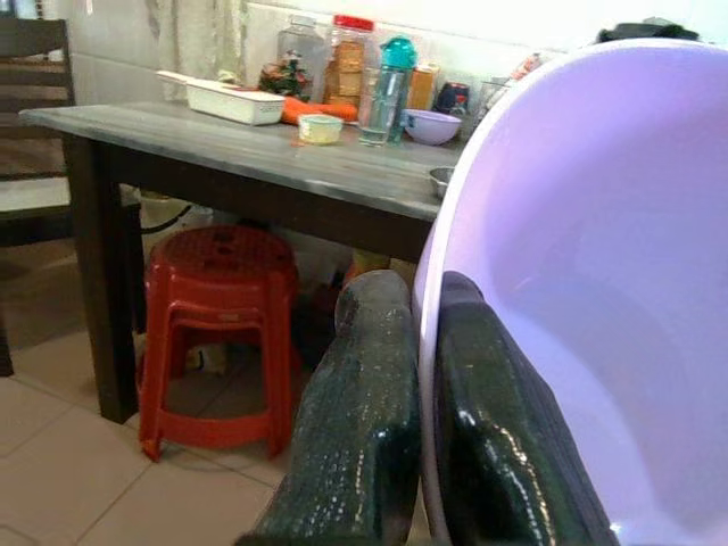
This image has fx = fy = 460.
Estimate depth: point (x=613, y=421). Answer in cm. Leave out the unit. 13.5
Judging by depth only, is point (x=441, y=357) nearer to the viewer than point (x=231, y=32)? yep
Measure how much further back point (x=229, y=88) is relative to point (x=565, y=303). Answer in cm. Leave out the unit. 83.4
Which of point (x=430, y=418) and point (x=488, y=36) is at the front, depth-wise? point (x=430, y=418)
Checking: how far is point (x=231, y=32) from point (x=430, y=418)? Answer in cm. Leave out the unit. 145.7
